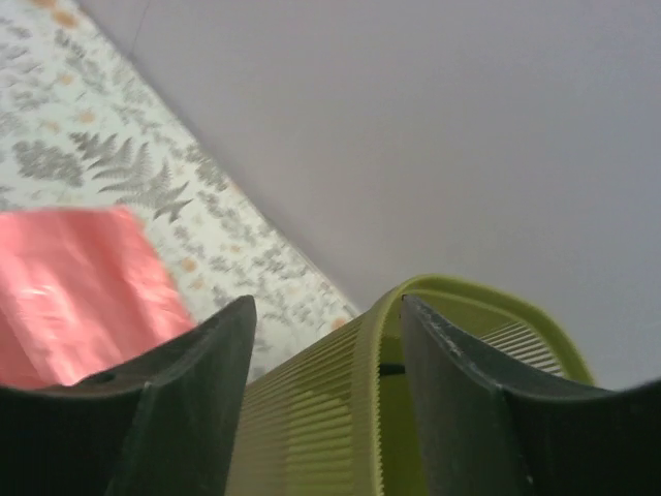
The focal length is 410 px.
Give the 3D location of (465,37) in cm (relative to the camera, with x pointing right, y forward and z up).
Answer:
(12.6, 37.7, 20.1)

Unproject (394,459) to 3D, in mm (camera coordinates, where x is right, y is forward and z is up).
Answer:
(70, 447, -229)

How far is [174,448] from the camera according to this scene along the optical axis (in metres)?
0.076

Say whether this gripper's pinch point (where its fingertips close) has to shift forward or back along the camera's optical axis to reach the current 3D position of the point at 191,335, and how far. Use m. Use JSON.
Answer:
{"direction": "back", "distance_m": 0.046}

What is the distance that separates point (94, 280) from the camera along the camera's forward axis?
0.694 feet

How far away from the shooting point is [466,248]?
493mm

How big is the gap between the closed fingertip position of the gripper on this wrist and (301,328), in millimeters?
412

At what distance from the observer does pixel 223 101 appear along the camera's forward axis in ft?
1.782

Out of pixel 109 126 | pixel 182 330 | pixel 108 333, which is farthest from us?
pixel 109 126

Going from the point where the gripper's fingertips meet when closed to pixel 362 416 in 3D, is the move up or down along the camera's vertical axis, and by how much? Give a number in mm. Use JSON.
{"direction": "down", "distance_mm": 62}

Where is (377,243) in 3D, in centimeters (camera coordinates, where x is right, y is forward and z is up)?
(6.3, 55.2, 1.3)

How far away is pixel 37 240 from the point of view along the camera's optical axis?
200mm

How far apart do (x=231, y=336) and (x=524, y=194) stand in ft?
1.308

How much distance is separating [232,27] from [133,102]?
0.180 m

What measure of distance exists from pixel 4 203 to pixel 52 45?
0.785 feet

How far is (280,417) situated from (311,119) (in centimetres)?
35.0

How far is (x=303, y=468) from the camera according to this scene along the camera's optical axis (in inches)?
9.50

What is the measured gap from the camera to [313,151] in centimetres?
52.0

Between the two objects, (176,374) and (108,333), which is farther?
(108,333)

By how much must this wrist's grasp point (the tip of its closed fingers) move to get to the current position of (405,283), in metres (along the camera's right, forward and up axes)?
(0.047, 0.102, 0.000)

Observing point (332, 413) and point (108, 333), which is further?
point (332, 413)

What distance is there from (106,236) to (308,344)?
0.361 metres

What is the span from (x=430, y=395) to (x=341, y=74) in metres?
0.415

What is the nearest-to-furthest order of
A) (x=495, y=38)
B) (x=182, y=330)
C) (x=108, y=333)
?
(x=108, y=333) → (x=182, y=330) → (x=495, y=38)

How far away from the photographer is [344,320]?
0.599 m

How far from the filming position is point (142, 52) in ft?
1.844

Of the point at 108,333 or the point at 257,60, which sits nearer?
the point at 108,333
